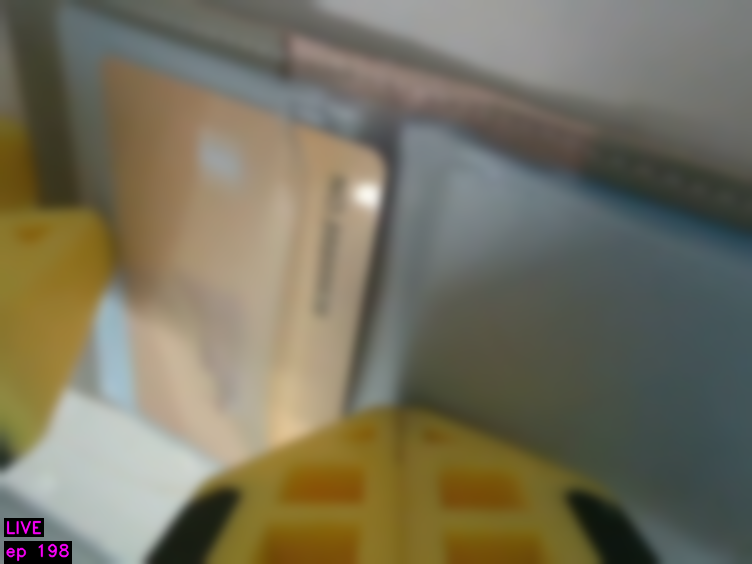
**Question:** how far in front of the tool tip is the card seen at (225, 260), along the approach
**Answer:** I'd say 13 mm.

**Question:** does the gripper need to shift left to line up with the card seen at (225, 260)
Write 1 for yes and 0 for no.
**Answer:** 1

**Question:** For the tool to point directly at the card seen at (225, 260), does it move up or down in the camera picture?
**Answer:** It has to go up to point at the card seen at (225, 260).

